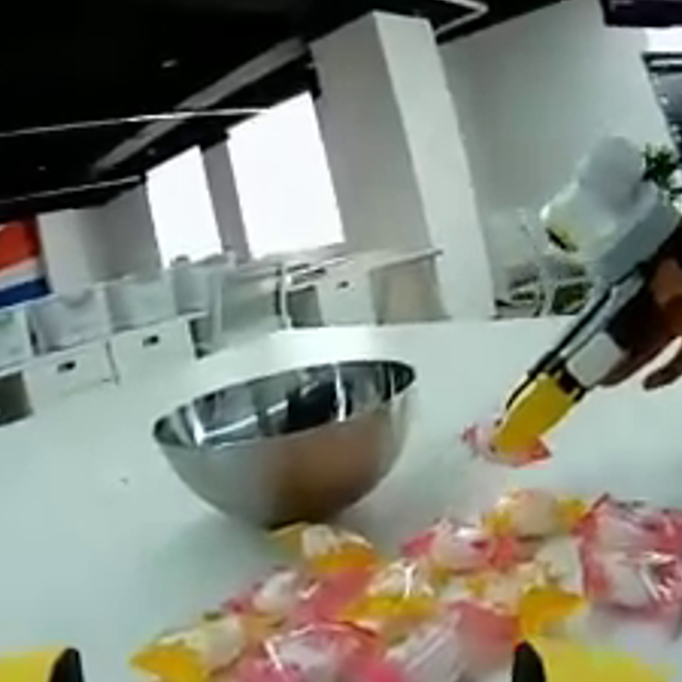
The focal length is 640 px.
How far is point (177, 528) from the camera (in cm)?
50.1
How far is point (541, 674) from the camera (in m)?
0.088
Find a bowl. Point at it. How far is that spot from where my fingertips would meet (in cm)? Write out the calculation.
Where the fingertips would meet: pixel (281, 593), depth ~ 12.4 cm
Bowl: pixel (280, 450), depth ~ 38.2 cm
Forward = object depth - fingertip depth = 38.2 - 12.4 = 25.8 cm
Right of the fingertips ~ -0.5 cm
Down from the fingertips ~ 1.1 cm
Total distance = sqrt(forward**2 + right**2 + down**2) = sqrt(25.8**2 + (-0.5)**2 + 1.1**2) = 25.8 cm
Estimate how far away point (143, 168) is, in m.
5.933
